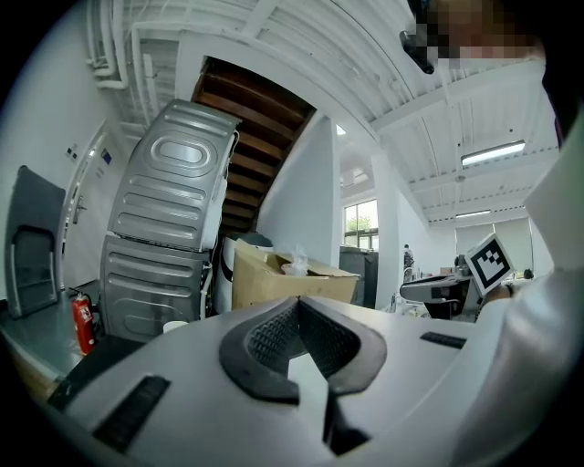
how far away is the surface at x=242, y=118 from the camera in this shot 3.6 ft
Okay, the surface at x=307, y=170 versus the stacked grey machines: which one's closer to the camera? the stacked grey machines
